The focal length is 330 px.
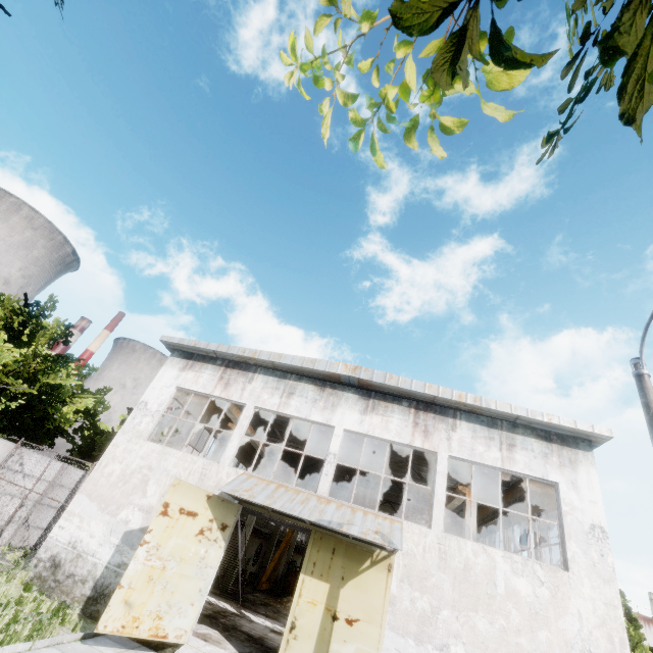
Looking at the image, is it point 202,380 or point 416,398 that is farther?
point 202,380

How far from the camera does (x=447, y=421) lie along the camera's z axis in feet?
43.3

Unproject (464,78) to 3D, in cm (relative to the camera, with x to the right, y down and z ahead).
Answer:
(37, -67, 88)

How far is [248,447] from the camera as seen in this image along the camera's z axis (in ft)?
88.7

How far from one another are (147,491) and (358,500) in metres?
28.7

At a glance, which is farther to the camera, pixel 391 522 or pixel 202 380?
pixel 202 380

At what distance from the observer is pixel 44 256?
70750 mm

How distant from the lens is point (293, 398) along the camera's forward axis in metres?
14.5

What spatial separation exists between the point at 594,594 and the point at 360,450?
1351 cm

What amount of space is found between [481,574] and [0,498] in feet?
64.1

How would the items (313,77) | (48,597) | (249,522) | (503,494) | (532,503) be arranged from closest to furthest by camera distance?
(313,77)
(48,597)
(532,503)
(503,494)
(249,522)

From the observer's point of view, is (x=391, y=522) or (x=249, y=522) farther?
(x=249, y=522)

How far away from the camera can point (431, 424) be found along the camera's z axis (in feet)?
43.2

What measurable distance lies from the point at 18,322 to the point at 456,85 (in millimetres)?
19674

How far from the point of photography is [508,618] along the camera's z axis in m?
9.52

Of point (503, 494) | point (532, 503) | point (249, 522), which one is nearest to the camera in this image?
point (532, 503)

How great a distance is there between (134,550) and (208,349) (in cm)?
812

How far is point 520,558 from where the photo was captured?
33.9ft

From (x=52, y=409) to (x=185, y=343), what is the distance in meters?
8.67

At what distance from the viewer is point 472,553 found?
1052cm

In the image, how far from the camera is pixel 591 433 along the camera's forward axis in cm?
1192

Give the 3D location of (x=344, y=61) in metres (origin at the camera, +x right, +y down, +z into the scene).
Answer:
(0.12, -1.77, 2.19)

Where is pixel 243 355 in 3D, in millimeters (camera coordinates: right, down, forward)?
(-3920, 1371, 15391)
